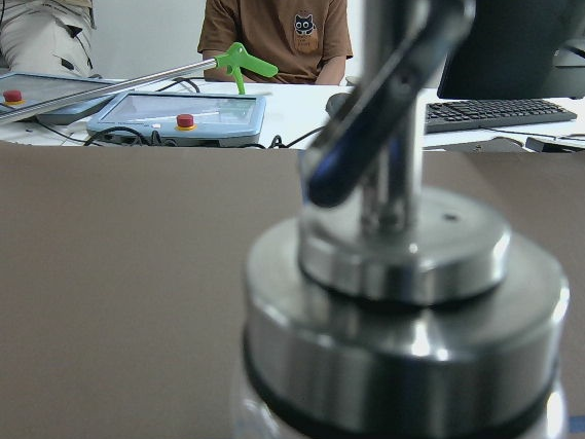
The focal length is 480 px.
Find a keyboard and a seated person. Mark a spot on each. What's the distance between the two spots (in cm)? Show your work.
Keyboard: at (503, 113), depth ≈ 105.7 cm
Seated person: at (278, 25), depth ≈ 154.3 cm
Difference in the image plane ≈ 68.5 cm
Depth difference = 154.3 - 105.7 = 48.6 cm
Straight-line distance = √(difference in the image plane² + depth difference²) = √(68.5² + 48.6²) = 84.0 cm
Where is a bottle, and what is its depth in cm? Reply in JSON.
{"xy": [401, 362], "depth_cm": 14.6}
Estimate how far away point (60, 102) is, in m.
0.843
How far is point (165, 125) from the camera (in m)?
0.827
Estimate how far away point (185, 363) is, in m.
0.290
